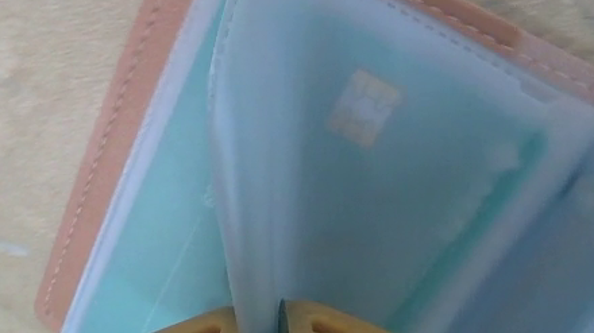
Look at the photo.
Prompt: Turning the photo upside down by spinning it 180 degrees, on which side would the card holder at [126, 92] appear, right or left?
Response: right

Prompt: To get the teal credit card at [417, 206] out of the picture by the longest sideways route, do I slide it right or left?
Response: left

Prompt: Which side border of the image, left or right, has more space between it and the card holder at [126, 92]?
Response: right

